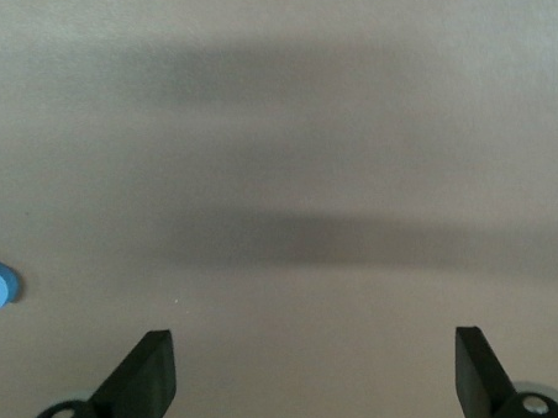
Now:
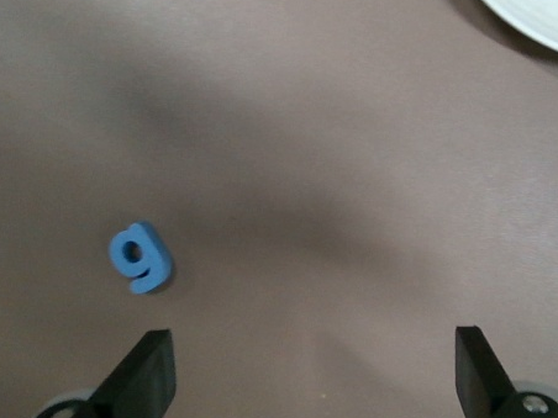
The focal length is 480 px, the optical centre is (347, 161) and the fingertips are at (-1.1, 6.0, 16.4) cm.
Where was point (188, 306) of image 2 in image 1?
[54, 301]
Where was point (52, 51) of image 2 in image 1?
out of view
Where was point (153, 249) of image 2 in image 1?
out of view
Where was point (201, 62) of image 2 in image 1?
out of view
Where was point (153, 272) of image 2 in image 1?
out of view
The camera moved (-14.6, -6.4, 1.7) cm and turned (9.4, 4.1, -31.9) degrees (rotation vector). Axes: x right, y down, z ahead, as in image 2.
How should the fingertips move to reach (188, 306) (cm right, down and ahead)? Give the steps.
Match in image 1: (54, 301)
Lens distortion: small
Without the rotation = (54, 301) rotated by (-9.4, -4.1, 31.9) degrees = (-60, 190)
Shift in x = -60 - 188 = -248 px
Pixels from centre = -60 - 347 = -407 px
Depth = (focal length * move right - pixels from centre * move ahead) / shift = (480 * (-14.6) - (-407) * 1.7) / (-248) = (-7008 - (-691.9)) / (-248) = -6316.1 / (-248) = 25.5 cm
Right of the camera = (x - centre x) * depth / focal length = (188 - 347) * 25.5 / 480 = -8.4 cm
Down from the camera = (y - centre y) * depth / focal length = (306 - 161) * 25.5 / 480 = 7.7 cm
Offset = (right, down, depth) - fingertips = (-8.4, 7.7, 25.5) - (-1.1, 6.0, 16.4) = (-7.3, 1.7, 9.1) cm
Between the fingers? no
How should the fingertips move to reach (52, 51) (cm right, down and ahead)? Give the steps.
Match in image 1: out of view, so can't triangulate
Depth by eye ~ 25.2 cm
Right of the camera ~ -15.7 cm
Down from the camera ~ -5.9 cm
Offset = (right, down, depth) - fingertips = (-15.7, -5.9, 25.2) - (-1.1, 6.0, 16.4) = (-14.6, -11.9, 8.8) cm
Between the fingers? no
